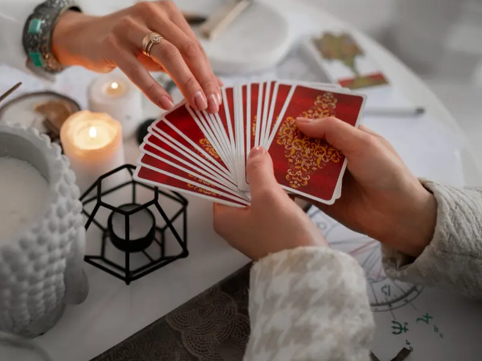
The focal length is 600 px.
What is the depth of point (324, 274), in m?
0.382
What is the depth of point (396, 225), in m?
0.467
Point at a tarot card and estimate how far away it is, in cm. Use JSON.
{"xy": [310, 153], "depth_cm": 47.7}
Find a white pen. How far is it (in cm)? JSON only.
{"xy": [394, 111], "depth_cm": 60.7}
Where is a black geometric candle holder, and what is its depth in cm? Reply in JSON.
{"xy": [134, 225], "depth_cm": 47.8}
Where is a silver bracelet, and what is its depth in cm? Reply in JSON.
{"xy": [45, 32], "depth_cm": 55.6}
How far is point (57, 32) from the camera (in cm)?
55.6
